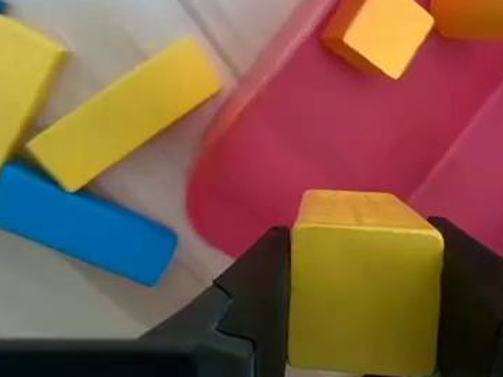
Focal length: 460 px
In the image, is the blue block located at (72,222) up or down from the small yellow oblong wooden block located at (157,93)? down
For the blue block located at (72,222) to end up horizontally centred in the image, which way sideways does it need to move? right
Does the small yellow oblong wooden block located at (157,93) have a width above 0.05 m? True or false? false
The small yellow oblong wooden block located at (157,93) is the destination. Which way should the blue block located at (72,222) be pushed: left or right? right
